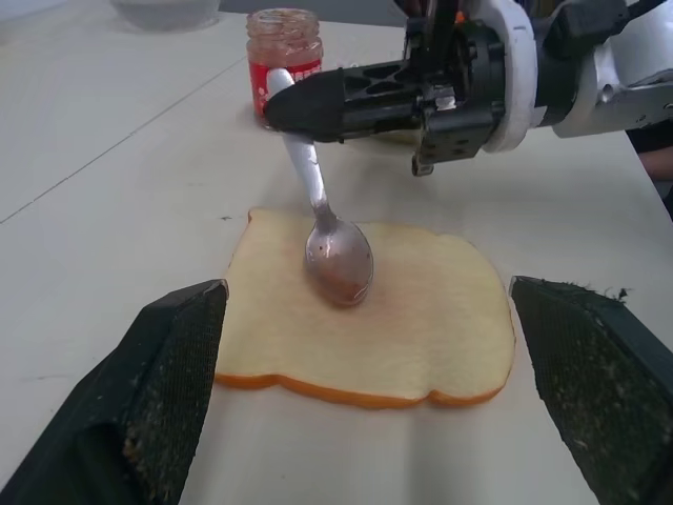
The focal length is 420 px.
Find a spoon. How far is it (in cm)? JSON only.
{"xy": [338, 255], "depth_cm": 18.7}
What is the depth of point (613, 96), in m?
0.18
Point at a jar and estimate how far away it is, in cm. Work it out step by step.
Location: (284, 41)
Endpoints: (249, 67), (321, 59)
Span in the image = sqrt((321 - 249)^2 + (67 - 59)^2) = 72 px
Physical span ≈ 5.6 cm
Distance = focal length * physical span / span in the image = 420 * 5.6 / 72 = 32.7 cm
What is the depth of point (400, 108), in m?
0.18
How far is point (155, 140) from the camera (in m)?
0.33
